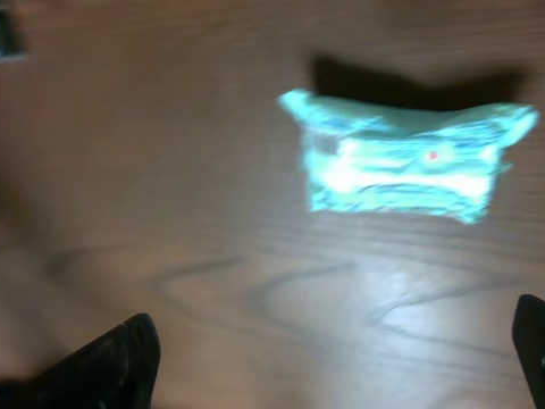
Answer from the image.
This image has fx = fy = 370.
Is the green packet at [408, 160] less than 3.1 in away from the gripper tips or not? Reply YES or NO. NO
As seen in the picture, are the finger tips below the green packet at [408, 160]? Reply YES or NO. YES
